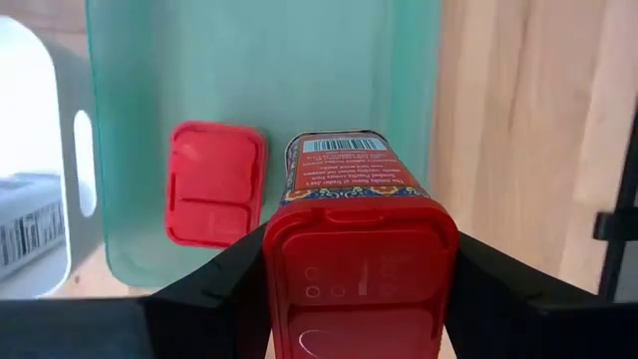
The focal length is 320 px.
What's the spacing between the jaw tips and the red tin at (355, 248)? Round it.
Estimated at 3 cm.
